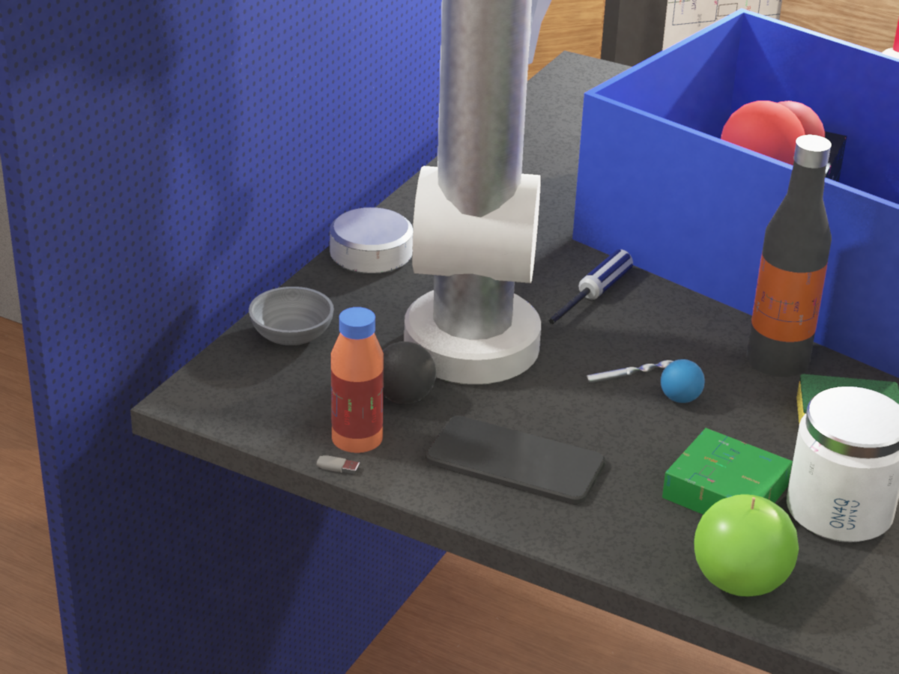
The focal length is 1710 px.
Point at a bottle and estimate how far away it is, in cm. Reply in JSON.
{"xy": [356, 383], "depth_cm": 145.3}
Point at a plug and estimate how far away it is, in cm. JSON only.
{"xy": [338, 464], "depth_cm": 146.7}
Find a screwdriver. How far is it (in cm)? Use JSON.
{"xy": [598, 280], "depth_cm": 170.3}
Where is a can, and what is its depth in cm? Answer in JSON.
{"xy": [371, 240], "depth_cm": 173.0}
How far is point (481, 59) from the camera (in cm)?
142.4
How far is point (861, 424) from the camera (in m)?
1.377
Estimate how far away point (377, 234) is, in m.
1.740
